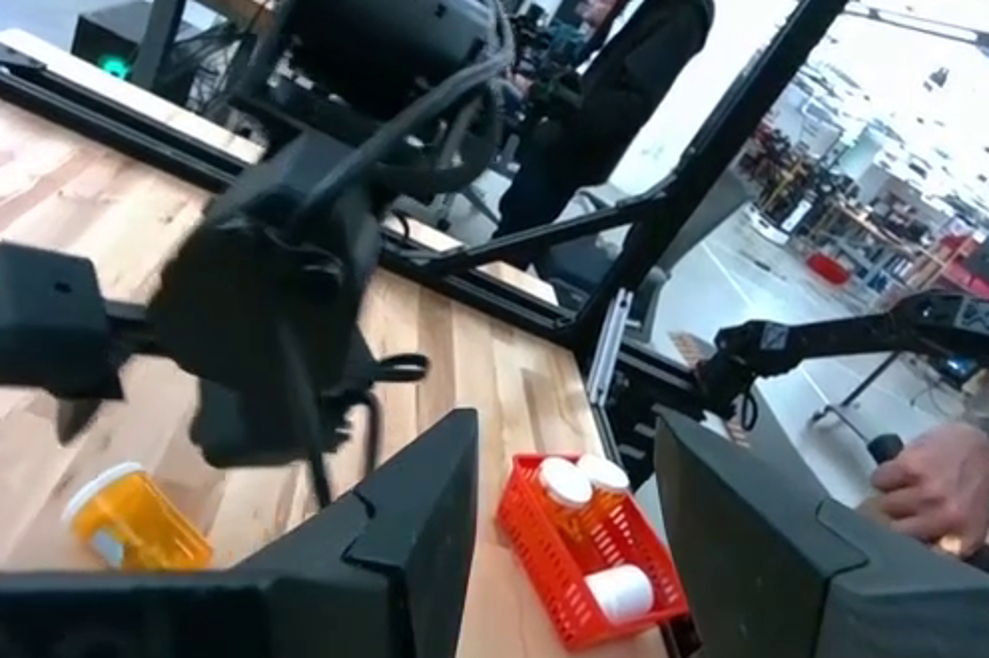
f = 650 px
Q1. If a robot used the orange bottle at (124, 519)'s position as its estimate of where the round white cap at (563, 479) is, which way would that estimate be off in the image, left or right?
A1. left

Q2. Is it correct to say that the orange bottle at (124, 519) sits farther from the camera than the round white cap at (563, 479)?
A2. no

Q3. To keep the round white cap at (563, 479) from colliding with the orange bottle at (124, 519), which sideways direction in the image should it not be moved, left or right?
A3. left

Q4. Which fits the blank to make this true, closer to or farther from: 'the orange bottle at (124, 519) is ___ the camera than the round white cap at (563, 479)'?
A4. closer to

